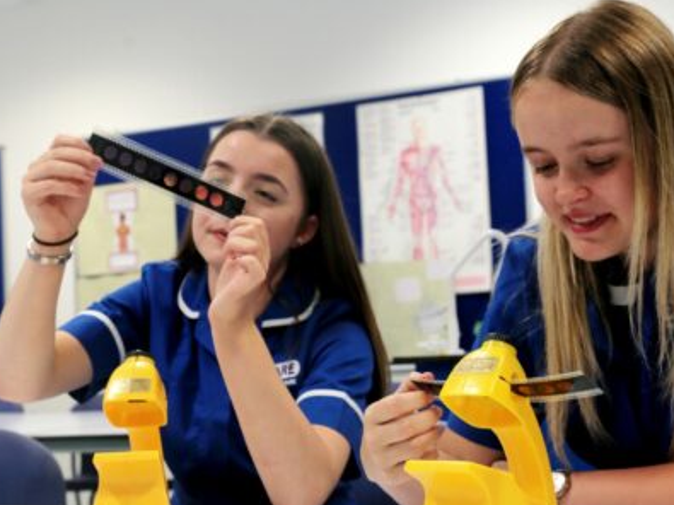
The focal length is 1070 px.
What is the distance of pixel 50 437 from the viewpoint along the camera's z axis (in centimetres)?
306

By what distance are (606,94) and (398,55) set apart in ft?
12.4

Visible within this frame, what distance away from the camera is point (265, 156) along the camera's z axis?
167 centimetres

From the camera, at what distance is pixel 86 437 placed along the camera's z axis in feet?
9.99

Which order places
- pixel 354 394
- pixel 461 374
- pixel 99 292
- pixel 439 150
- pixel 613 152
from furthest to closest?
pixel 99 292
pixel 439 150
pixel 354 394
pixel 613 152
pixel 461 374

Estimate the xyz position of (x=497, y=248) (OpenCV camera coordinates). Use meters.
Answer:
(0.70, -0.02, 4.60)

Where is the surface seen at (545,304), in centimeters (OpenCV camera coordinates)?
(26, 6, 129)

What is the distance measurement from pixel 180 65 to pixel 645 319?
4472 mm

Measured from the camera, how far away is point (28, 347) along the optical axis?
1577 mm

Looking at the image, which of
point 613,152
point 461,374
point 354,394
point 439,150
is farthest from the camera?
point 439,150

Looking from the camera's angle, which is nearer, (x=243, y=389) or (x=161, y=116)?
(x=243, y=389)

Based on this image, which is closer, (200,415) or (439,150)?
(200,415)

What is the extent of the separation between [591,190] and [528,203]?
133 inches

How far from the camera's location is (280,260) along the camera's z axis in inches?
67.6

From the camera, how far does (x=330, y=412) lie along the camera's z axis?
1501mm

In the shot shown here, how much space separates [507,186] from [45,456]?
2.98 metres

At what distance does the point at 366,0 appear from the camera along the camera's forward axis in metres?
4.95

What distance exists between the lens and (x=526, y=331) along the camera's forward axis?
1348 millimetres

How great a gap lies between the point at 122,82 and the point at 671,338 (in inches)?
187

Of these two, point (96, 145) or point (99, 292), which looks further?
point (99, 292)

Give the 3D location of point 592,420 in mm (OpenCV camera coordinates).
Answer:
(308, 203, 1264)

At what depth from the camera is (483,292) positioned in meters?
4.62

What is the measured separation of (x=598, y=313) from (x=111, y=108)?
4.68 meters
